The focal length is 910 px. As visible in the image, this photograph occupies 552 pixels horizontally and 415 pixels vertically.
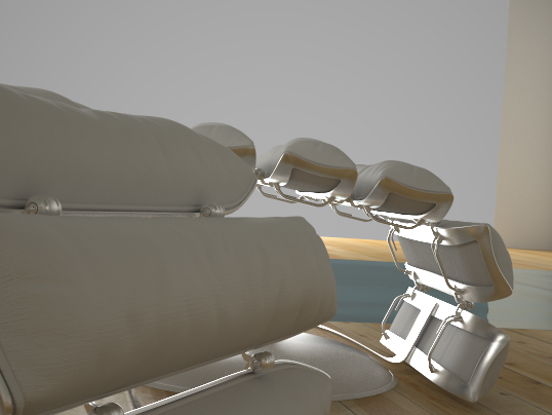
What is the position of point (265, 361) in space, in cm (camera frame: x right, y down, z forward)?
(-1, 15, 90)

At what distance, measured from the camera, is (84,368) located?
0.55 m

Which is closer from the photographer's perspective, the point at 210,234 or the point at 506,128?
the point at 210,234

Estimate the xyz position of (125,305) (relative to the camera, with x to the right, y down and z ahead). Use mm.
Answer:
(-97, 63, 587)

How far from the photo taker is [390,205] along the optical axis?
1513 millimetres

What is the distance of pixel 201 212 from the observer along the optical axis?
92 cm

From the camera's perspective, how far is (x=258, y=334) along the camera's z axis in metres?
0.82

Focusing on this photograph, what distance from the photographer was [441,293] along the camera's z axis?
134 inches

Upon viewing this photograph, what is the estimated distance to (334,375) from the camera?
5.00ft

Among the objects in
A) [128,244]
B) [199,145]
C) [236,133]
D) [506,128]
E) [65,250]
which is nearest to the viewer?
[65,250]

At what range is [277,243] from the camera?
33.5 inches

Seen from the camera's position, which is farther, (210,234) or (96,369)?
(210,234)

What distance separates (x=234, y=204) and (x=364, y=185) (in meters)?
0.56

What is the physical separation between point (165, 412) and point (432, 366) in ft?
2.93

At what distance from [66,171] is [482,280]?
36.7 inches

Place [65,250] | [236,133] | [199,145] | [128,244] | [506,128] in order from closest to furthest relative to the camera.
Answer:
1. [65,250]
2. [128,244]
3. [199,145]
4. [236,133]
5. [506,128]

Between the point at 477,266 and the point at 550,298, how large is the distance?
2.15 metres

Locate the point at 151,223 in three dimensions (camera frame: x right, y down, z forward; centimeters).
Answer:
(-9, 1, 68)

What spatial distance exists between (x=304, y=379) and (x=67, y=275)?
0.47 m

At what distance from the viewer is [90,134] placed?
763mm

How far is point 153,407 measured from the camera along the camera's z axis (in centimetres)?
73

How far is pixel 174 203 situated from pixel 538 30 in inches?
302

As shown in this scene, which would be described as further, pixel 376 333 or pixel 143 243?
pixel 376 333
